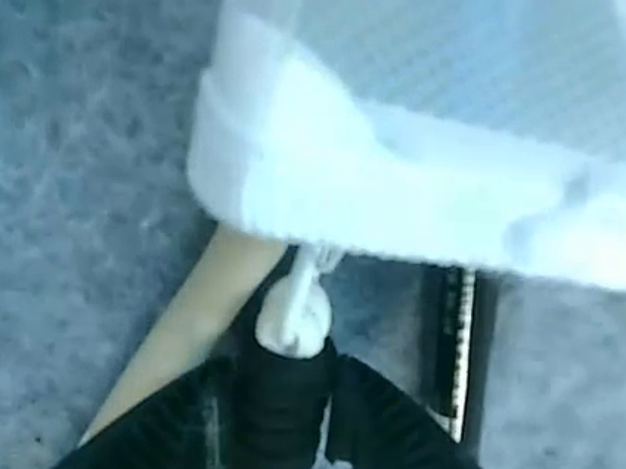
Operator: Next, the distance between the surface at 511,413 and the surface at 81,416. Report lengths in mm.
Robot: 84 mm
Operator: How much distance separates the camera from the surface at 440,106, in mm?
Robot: 105 mm
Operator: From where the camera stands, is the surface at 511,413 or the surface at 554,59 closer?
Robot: the surface at 554,59
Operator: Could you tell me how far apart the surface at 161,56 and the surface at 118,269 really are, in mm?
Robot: 38 mm
